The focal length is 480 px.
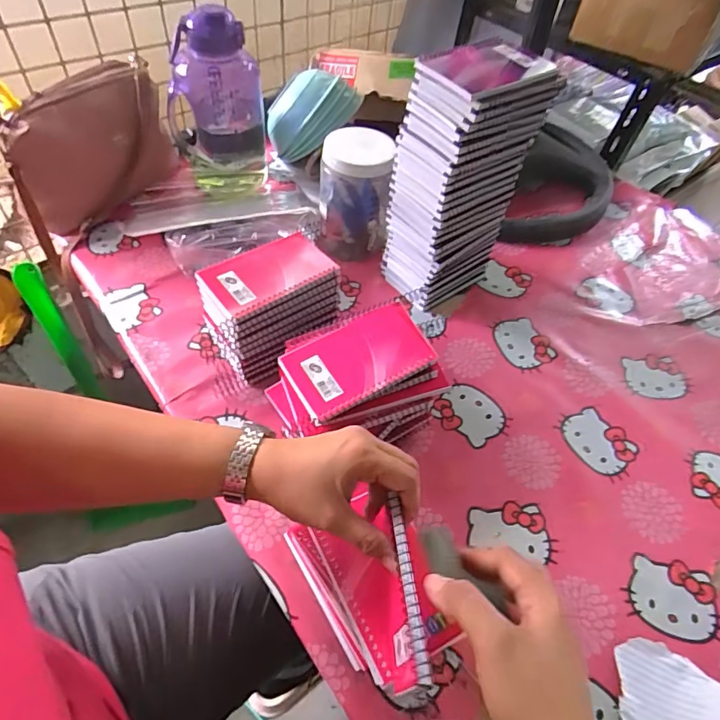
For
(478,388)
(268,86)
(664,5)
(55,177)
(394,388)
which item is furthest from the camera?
(268,86)

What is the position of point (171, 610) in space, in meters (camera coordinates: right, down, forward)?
(-0.171, 0.226, 0.434)

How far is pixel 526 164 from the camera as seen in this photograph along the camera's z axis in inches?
32.55

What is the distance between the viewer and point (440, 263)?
0.605 meters

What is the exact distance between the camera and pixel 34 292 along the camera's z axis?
77.7 centimetres

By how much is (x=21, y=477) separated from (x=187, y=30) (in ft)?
1.980

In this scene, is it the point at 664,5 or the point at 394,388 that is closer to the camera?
the point at 394,388

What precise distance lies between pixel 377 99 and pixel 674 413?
0.684 metres

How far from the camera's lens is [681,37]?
78.5cm

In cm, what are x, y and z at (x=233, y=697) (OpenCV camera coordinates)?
(-12.4, 33.1, 47.1)

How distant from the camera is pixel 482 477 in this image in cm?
51.6

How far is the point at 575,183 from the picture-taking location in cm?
84.5

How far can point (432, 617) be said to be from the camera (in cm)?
37.3

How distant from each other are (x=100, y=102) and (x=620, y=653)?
0.872m

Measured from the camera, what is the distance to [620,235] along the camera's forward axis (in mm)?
796

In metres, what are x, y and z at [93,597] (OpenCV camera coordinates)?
(-0.233, 0.208, 0.421)

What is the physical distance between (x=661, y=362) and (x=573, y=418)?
172mm

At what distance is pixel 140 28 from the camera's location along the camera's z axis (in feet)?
2.366

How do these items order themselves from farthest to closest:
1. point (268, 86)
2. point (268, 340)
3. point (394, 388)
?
point (268, 86) → point (268, 340) → point (394, 388)

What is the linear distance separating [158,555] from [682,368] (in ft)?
2.185

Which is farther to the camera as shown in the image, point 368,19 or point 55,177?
point 368,19

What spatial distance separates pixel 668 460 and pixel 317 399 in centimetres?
40.7

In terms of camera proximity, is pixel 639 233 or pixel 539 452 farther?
pixel 639 233
